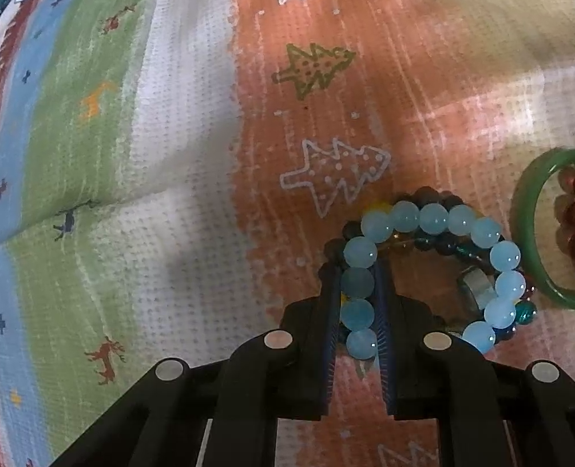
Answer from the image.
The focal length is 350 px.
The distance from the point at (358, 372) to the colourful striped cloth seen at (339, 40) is 15.6 cm.
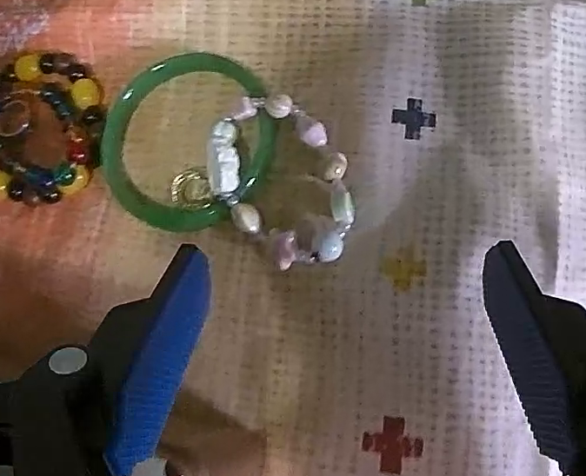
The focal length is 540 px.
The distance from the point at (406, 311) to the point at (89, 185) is 13.4 cm.
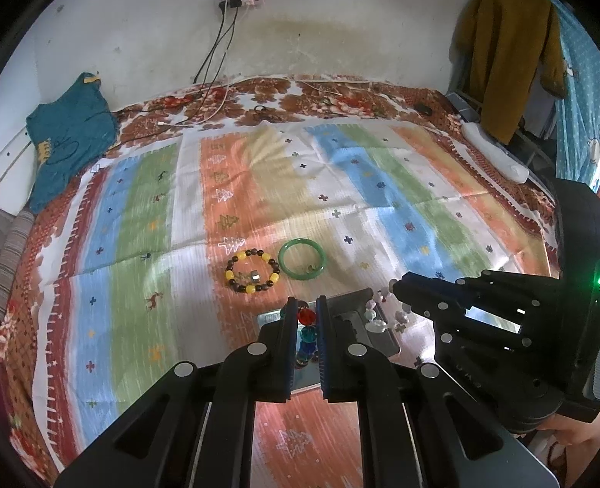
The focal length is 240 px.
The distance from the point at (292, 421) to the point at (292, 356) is 21.6 cm.
